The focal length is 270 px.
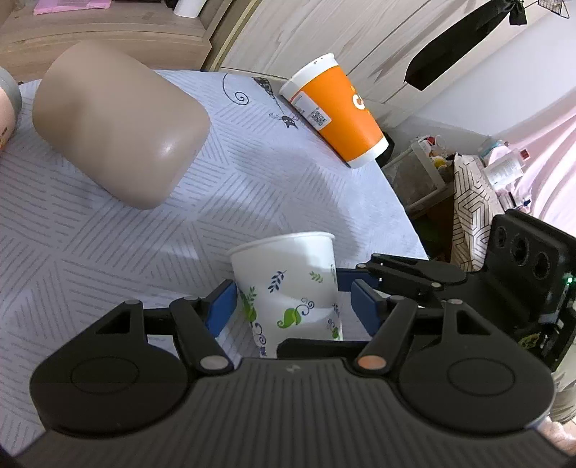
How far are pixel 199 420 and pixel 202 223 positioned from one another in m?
0.156

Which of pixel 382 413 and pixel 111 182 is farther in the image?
pixel 111 182

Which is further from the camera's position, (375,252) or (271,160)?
(375,252)

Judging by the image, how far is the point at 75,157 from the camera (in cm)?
11.3

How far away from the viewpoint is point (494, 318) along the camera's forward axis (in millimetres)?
126

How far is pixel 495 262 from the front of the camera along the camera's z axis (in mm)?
159

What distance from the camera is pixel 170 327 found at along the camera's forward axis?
3.48 inches

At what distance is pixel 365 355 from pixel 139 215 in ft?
0.517

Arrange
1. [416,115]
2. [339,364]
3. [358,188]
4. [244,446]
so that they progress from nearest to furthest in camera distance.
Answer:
[244,446] → [339,364] → [358,188] → [416,115]

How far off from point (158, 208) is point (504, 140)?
1.402m

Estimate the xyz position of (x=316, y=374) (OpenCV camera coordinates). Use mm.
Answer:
(6, 36, 56)

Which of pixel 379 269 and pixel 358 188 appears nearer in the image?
pixel 379 269

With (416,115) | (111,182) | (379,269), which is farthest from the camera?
(416,115)

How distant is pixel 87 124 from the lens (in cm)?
10.1

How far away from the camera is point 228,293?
0.420ft

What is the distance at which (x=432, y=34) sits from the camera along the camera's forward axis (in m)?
0.581

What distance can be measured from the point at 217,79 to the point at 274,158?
0.115 m

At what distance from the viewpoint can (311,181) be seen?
0.277 meters

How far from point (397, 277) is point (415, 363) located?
0.135 metres

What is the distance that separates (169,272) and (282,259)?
0.248 feet

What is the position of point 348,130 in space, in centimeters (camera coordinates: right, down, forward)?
(6.6, -10.7, 29.3)

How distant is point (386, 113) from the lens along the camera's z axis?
110.9cm

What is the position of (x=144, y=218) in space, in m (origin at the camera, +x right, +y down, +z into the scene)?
(-0.097, -0.003, 0.159)
